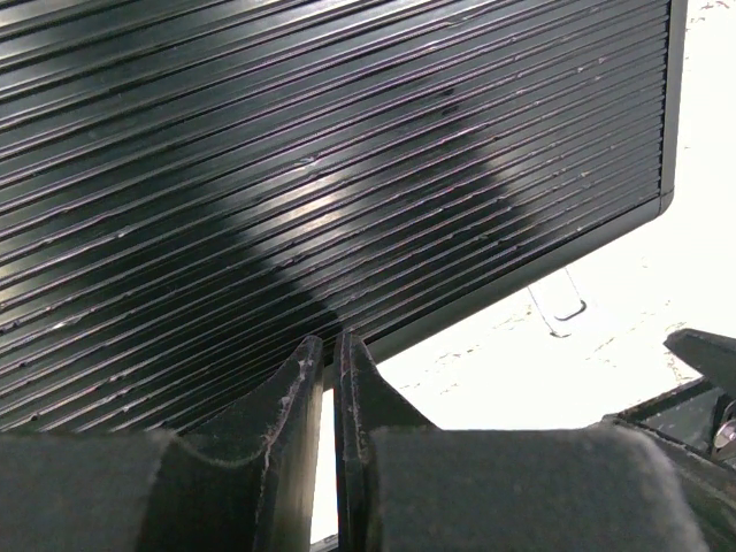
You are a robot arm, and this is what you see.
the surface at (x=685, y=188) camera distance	295mm.
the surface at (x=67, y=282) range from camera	117mm.
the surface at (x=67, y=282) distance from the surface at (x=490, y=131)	120mm.
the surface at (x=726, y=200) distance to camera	316mm.
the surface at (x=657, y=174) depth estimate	185mm.
